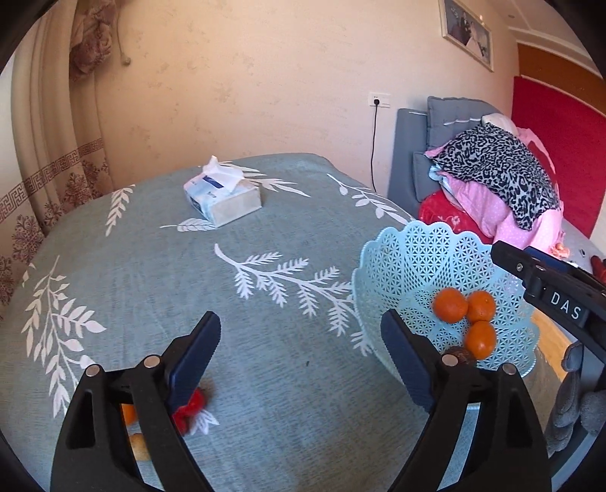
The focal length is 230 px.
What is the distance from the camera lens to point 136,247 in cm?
30.3

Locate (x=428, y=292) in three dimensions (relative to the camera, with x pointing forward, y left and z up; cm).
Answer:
(24.0, -14.9, -5.0)

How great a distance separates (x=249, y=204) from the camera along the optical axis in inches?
14.43

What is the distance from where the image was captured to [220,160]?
1041 millimetres

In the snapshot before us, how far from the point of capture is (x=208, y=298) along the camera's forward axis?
0.244 m

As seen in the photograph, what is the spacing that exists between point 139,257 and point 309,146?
1113 mm

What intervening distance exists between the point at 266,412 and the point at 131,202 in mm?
474

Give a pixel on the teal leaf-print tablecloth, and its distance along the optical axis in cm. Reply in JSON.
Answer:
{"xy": [265, 303], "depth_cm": 24.2}

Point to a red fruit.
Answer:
[191, 407]

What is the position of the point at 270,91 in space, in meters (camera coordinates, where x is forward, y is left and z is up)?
(0.936, 0.146, 0.770)

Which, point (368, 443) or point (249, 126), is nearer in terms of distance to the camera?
point (368, 443)

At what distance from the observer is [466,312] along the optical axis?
190mm

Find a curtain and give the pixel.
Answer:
(46,151)

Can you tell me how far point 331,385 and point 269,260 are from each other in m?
0.170

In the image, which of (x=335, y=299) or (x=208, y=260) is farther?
(x=208, y=260)

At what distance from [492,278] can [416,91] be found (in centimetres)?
161.5

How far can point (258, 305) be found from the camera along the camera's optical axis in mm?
239

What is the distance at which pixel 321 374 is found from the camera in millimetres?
180

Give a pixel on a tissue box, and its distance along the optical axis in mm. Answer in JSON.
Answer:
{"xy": [222, 197], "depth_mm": 331}

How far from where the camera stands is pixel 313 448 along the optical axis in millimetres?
129

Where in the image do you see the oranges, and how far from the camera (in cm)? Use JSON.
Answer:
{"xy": [450, 305], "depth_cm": 19.1}

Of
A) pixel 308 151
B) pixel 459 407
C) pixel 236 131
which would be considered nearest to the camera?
pixel 459 407
